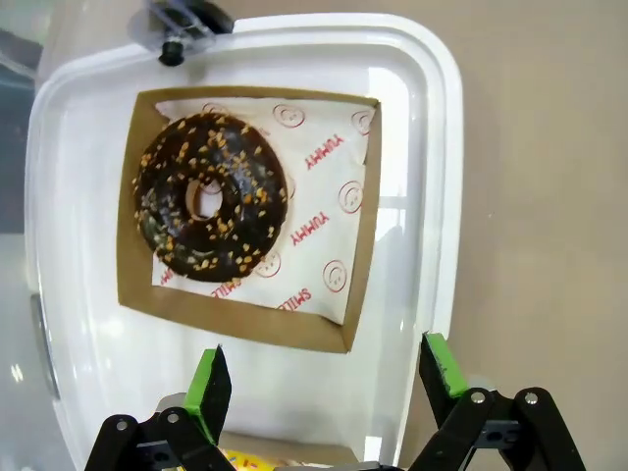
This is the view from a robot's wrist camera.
the spot at [383, 276] observed depth: 200 mm
the spot at [175, 209] vs the spot at [74, 335] nearer: the spot at [175, 209]
3D distance between the spot at [217, 331] and the chocolate donut seen at [212, 196]: 77 mm
sensor-to-chocolate donut seen at [212, 196] distance: 200 mm
the spot at [56, 246] range from camera: 233 mm
nearer to lens (the spot at [25, 248] / the spot at [217, 331]): the spot at [217, 331]
the spot at [347, 260] range from camera: 201 mm
est. distance the spot at [56, 246] to the spot at [25, 248]: 30 mm
